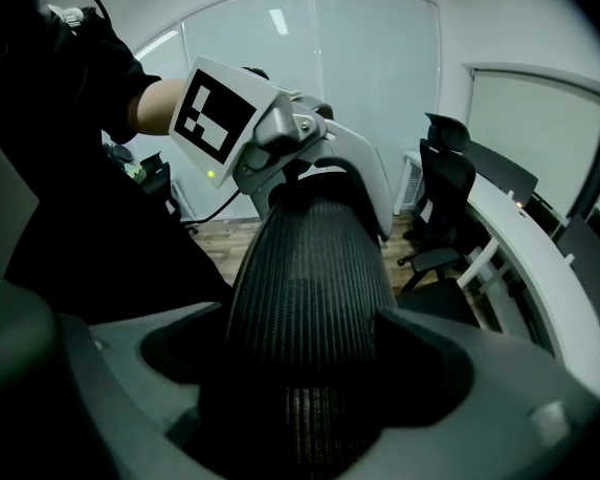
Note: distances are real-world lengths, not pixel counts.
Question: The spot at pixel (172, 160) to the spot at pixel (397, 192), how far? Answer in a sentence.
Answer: The 3D distance between the spot at pixel (172, 160) and the spot at pixel (397, 192) comes to 9.2 feet.

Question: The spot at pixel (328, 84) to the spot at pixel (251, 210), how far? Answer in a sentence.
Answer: The 3D distance between the spot at pixel (328, 84) and the spot at pixel (251, 210) comes to 5.2 feet.

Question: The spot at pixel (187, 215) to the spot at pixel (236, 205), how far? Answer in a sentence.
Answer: The 3D distance between the spot at pixel (187, 215) and the spot at pixel (236, 205) comes to 2.7 feet.

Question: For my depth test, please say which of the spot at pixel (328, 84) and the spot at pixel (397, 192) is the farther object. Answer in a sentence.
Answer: As for the spot at pixel (328, 84) and the spot at pixel (397, 192), the farther away is the spot at pixel (397, 192).

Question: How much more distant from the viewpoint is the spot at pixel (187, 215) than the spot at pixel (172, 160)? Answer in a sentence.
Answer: The distance from the camera to the spot at pixel (187, 215) exceeds that to the spot at pixel (172, 160) by 1.7 feet.

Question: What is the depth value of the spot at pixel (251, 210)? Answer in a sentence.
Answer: From the viewpoint of this photo, the spot at pixel (251, 210) is 6.3 feet away.

